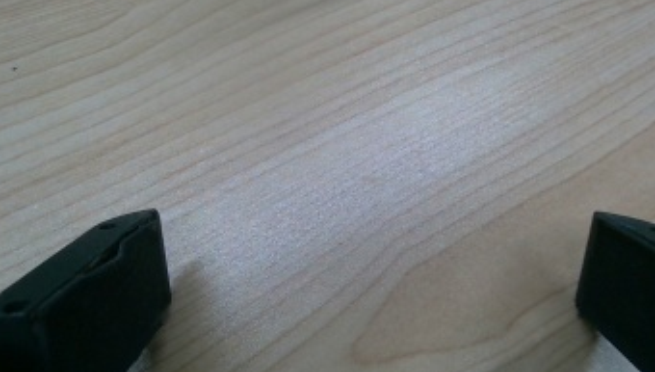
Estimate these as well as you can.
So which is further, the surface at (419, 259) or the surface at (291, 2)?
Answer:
the surface at (291, 2)
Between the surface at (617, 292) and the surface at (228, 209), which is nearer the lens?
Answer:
the surface at (617, 292)
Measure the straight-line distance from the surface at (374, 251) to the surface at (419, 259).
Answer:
around 1.1 cm
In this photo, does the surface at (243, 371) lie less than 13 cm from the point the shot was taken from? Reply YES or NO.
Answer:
YES
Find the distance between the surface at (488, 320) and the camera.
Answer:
around 9.3 cm
